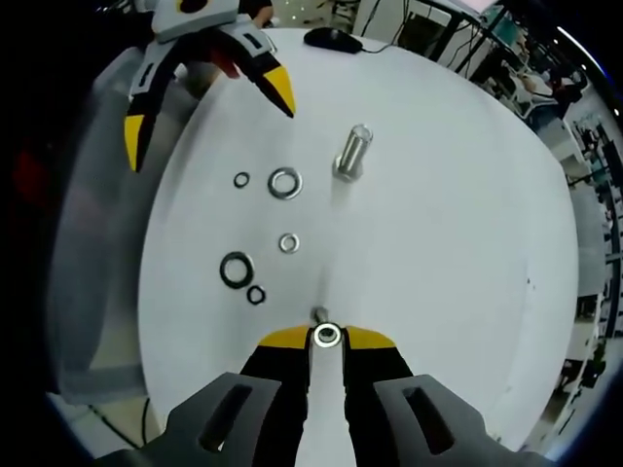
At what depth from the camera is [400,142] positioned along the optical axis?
0.226 meters

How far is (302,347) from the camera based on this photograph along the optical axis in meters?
0.079

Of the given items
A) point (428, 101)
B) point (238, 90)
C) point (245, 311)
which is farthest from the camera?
point (428, 101)

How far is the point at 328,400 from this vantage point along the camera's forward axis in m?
0.168

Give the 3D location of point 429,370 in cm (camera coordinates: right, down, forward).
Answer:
(13.0, 15.7, 18.1)

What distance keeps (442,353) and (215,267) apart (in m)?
0.271

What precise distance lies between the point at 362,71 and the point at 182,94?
27.8 centimetres

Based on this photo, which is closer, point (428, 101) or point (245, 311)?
point (245, 311)

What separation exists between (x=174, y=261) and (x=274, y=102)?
18.4cm

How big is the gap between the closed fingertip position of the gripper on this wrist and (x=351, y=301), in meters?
0.069

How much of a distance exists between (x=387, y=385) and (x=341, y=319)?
0.137 meters

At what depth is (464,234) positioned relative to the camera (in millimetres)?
213

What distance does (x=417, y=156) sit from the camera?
0.739ft

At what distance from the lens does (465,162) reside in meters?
0.235

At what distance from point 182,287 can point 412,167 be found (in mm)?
291

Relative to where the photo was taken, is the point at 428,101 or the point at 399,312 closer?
the point at 399,312

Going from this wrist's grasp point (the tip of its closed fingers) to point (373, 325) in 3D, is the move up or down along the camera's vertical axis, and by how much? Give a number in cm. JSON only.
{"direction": "down", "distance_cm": 2.5}

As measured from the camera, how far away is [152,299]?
6.65 inches

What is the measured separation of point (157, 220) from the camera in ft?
0.604

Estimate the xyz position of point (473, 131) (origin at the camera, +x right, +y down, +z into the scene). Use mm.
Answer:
(272, -187, 253)

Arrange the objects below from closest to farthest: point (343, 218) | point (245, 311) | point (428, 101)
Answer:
point (245, 311) < point (343, 218) < point (428, 101)

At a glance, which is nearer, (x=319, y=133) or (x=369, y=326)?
(x=369, y=326)

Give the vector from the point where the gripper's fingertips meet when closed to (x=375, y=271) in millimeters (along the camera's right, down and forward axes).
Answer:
(51, -28, 70)

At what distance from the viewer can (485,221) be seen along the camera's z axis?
222mm

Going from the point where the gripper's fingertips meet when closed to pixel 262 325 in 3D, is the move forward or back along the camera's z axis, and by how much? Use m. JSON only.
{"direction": "forward", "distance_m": 0.052}

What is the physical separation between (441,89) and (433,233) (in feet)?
0.998

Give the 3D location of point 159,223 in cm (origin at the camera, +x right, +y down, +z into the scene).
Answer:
(-18.3, -1.6, 18.4)
